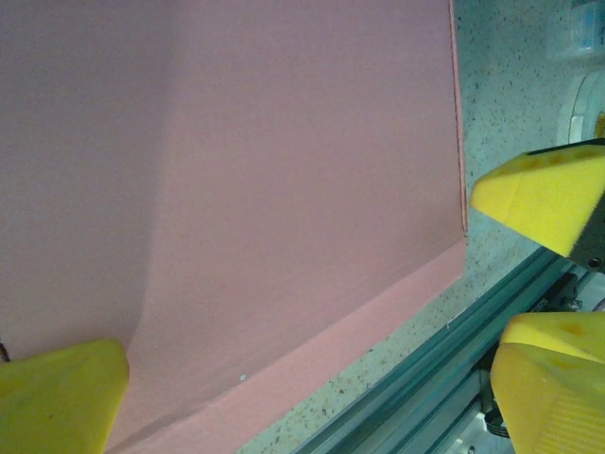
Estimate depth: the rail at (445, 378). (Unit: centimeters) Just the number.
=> 27
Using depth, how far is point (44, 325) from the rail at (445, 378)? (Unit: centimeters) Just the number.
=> 27
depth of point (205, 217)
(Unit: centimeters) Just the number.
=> 10
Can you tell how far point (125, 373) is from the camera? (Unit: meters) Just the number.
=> 0.09
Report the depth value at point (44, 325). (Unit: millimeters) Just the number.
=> 82
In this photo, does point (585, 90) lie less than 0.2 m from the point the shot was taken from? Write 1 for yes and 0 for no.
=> 0
